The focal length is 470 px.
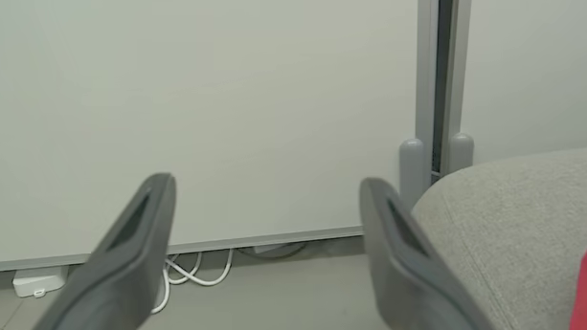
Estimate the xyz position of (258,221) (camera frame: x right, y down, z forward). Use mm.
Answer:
(-65, 101, 829)

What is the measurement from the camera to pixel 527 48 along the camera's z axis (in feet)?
2.328

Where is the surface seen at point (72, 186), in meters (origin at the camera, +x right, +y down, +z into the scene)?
(-0.380, 0.036, 0.782)

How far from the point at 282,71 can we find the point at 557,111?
1.451ft

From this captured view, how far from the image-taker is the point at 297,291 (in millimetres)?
825

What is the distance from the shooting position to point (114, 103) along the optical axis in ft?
2.359

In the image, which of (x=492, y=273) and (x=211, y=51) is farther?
(x=211, y=51)

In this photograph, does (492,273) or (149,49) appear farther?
(149,49)

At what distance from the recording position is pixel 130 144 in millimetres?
752

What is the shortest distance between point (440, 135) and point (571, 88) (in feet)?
0.674

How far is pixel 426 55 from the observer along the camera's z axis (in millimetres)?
709

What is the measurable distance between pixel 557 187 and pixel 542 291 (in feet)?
0.421

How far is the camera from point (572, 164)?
1.443ft

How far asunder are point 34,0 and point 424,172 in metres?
0.656

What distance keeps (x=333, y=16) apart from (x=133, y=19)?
289 mm

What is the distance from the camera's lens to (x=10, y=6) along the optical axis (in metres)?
0.647

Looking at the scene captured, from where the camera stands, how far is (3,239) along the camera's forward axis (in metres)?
0.825

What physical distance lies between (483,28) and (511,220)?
0.413 meters

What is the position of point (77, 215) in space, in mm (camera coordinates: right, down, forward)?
(-385, 90, 809)

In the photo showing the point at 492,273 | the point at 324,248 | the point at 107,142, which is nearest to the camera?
the point at 492,273

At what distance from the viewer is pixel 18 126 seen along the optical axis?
0.729m

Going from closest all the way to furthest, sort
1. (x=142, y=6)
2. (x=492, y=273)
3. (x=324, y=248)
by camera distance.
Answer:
(x=492, y=273) < (x=142, y=6) < (x=324, y=248)
